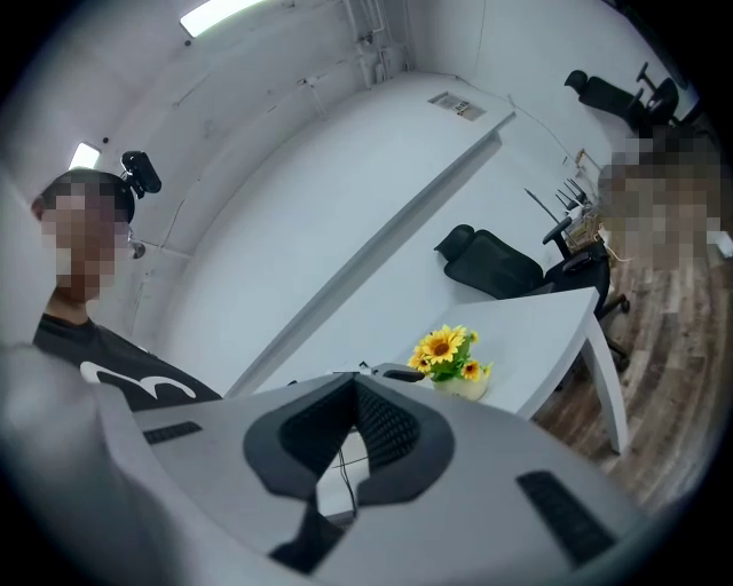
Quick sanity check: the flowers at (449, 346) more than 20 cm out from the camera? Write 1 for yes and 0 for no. 1
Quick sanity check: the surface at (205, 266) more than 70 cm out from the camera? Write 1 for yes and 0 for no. 1
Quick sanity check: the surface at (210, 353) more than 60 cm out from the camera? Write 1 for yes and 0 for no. 1
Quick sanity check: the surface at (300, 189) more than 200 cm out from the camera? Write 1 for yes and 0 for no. 0
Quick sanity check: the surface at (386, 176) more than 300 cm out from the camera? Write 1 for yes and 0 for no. 0
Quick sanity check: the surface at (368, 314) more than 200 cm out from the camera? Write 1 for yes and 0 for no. 0
